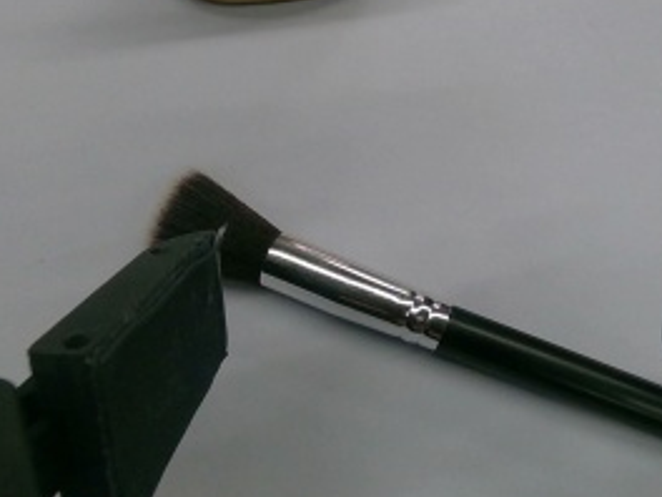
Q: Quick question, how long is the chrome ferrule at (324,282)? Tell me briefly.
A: close to 1.8 inches
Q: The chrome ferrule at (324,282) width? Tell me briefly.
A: Approximately 0.5 inches.
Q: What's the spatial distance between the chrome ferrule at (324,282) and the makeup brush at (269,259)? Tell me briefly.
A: That's roughly 0.6 inches.
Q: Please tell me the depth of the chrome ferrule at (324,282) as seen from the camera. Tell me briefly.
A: Close to 5.2 inches.
